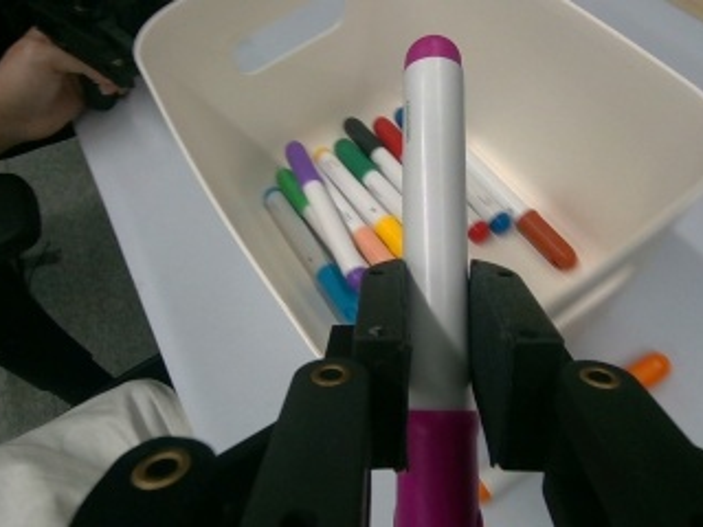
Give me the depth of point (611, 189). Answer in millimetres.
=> approximately 251 millimeters
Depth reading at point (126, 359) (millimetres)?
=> approximately 1155 millimeters
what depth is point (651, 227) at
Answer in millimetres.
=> approximately 153 millimeters
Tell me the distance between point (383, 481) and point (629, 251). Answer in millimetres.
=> approximately 192 millimeters
